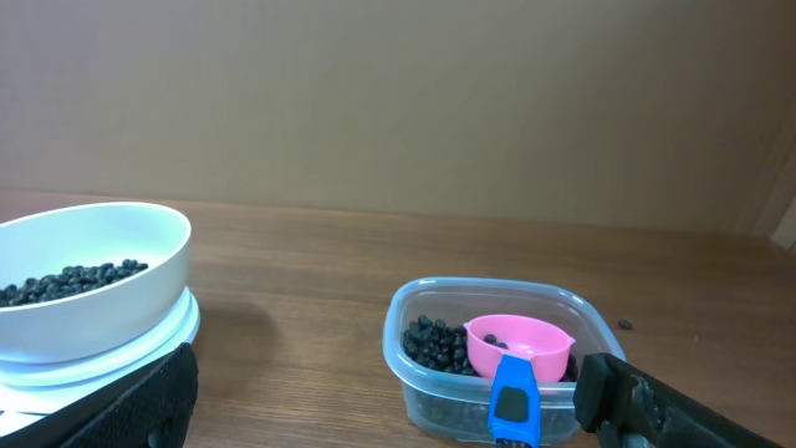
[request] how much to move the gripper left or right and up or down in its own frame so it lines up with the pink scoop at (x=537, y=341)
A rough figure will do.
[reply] Move 11 cm right and 15 cm down.
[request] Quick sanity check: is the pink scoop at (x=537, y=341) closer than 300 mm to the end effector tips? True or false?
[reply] true
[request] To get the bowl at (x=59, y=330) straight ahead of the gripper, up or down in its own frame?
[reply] It's down.
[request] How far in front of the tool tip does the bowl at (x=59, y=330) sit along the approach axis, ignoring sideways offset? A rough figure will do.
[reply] Roughly 13 cm.
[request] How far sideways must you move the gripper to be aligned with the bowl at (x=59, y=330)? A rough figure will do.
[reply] It comes to 21 cm left.
